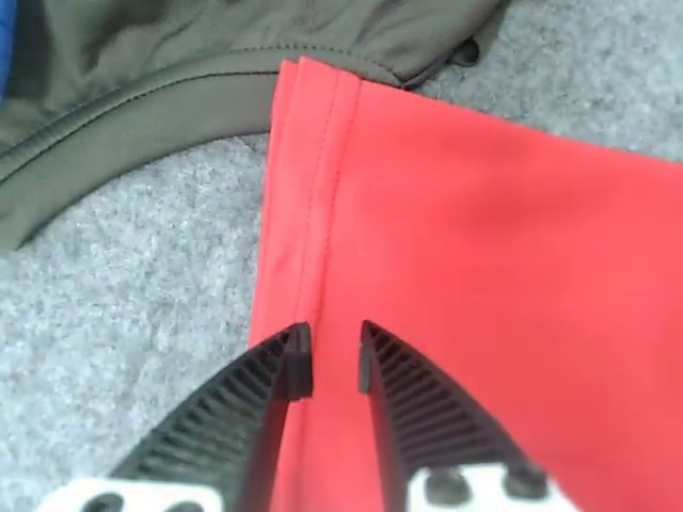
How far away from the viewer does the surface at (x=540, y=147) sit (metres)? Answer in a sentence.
The depth of the surface at (x=540, y=147) is 0.162 metres.
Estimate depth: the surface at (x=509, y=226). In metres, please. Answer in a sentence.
The depth of the surface at (x=509, y=226) is 0.154 metres.
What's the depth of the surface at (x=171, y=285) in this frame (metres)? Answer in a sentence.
The range from the camera to the surface at (x=171, y=285) is 0.150 metres.
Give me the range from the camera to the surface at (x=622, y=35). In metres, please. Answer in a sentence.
The surface at (x=622, y=35) sits 0.168 metres from the camera.
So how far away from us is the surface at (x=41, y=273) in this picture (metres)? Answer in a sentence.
Looking through the camera, the surface at (x=41, y=273) is about 0.146 metres away.
